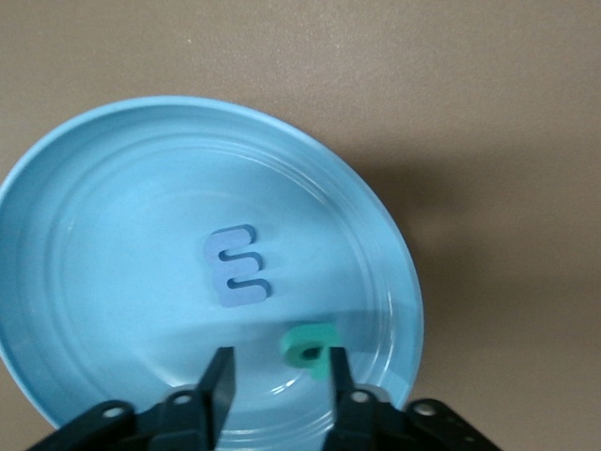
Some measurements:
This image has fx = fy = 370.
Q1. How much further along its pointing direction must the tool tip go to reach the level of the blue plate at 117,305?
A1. It's 0.7 inches.

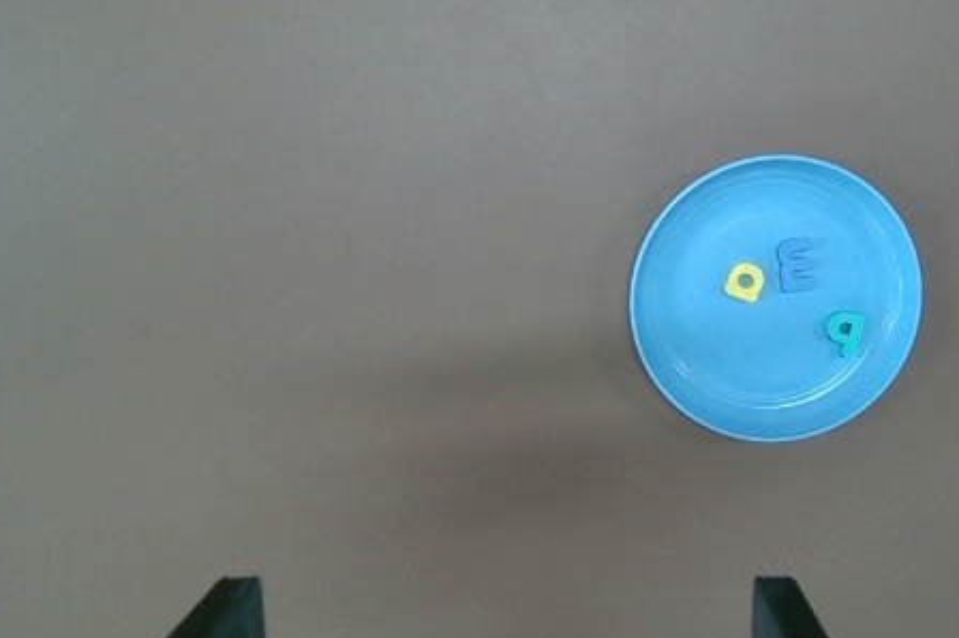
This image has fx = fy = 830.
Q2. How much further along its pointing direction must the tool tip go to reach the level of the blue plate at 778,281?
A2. It's 16.3 inches.

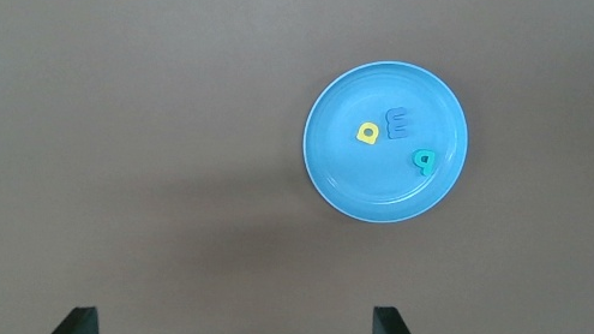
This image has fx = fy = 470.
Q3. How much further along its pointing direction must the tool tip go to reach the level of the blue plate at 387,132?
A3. It's 16.3 inches.

